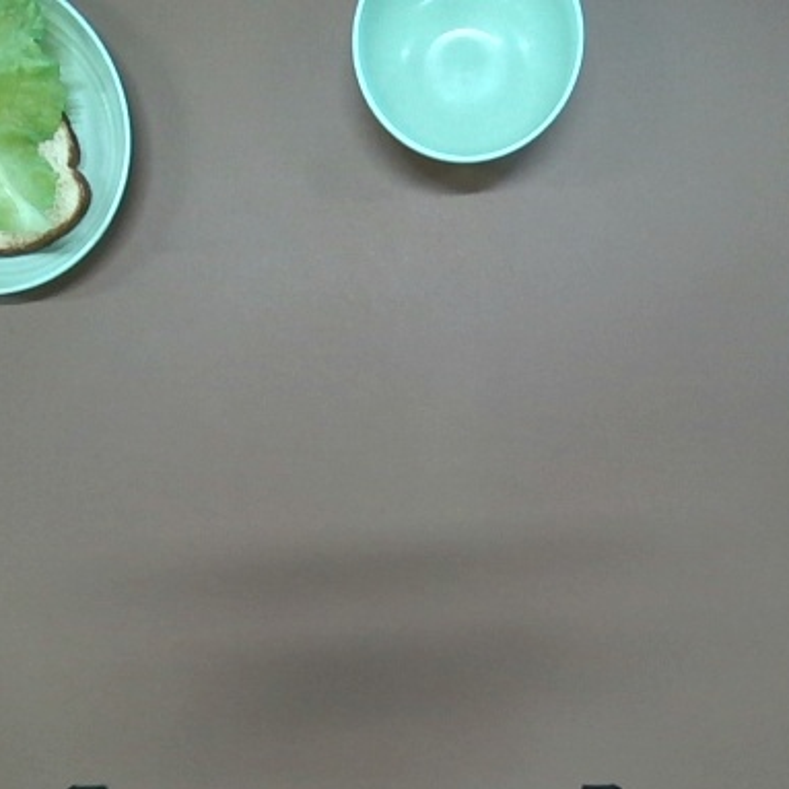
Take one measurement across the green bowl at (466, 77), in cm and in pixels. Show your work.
Real span ≈ 13.0 cm
Opposite edges: (359, 81), (575, 81)
Apparent span = 575 − 359 = 216 px
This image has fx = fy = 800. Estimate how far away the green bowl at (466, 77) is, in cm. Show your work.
Depth = focal length × real span / apparent span = 800 × 13.0 / 216 = 48.1 cm
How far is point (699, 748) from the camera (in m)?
0.598
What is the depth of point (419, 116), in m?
0.502
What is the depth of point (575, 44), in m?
0.475
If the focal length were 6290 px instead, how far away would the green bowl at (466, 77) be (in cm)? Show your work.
Depth = focal length × real span / apparent span = 6290 × 13.0 / 216 = 378.6 cm
